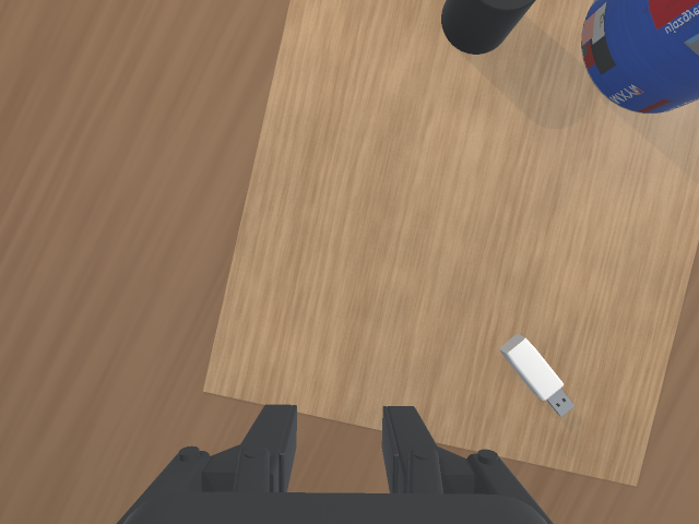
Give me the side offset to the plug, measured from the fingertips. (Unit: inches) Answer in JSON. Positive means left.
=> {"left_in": -3.5}
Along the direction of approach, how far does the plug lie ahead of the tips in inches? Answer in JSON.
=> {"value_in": 2.6}
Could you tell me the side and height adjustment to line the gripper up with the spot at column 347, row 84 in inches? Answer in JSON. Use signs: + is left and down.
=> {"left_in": -0.1, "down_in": -5.1}
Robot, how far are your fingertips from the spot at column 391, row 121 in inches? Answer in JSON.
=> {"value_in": 5.5}
